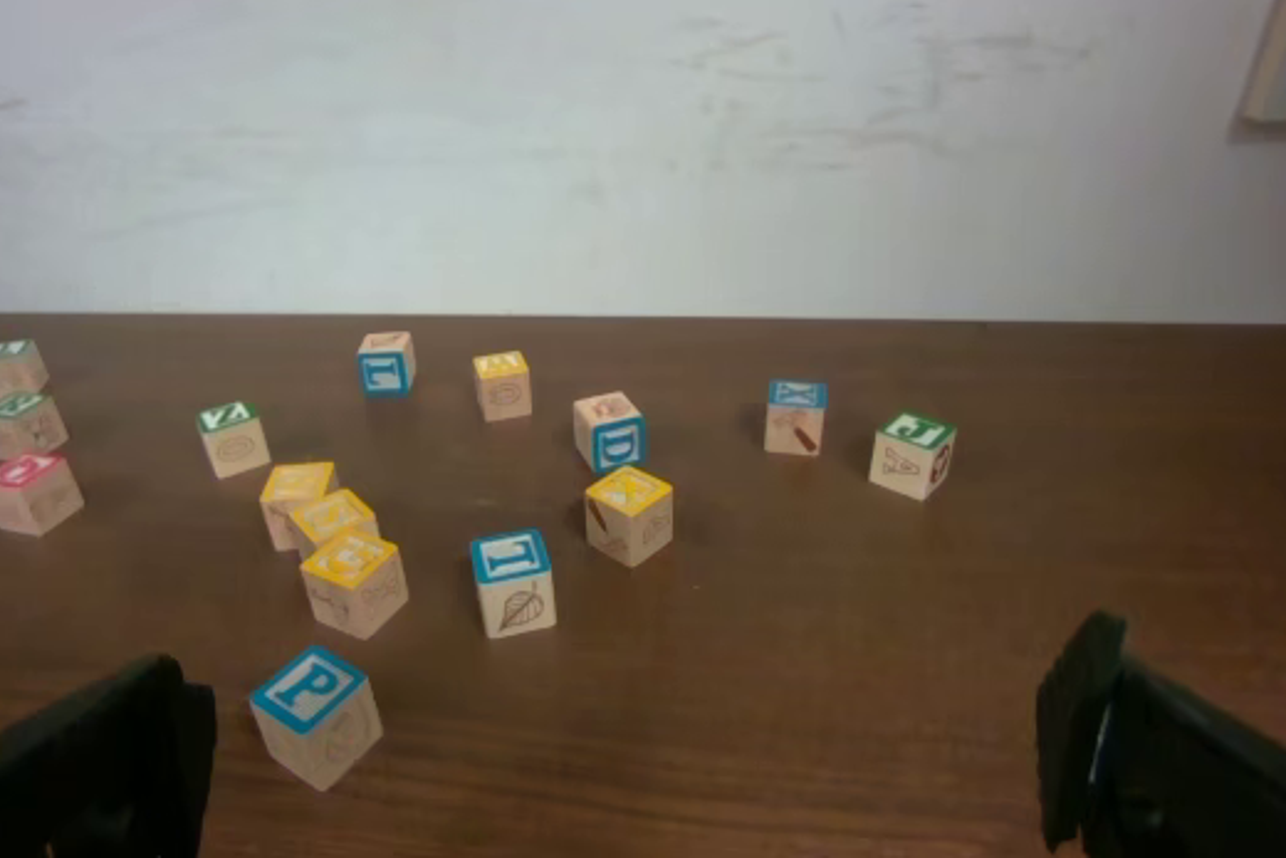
Operator: I'm curious how wide the pale block seen at (312, 708) is. Roughly is fine.
Robot: about 4 cm
Operator: Depth estimate for the pale block seen at (312, 708), please. Roughly is fine.
Robot: about 27 cm
